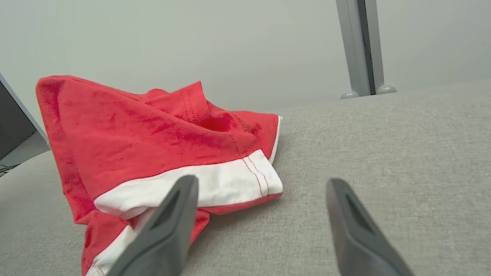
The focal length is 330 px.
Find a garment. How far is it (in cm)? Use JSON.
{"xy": [132, 141], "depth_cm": 23.1}
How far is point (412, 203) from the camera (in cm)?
21.0
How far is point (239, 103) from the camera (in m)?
0.75
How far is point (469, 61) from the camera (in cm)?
56.0
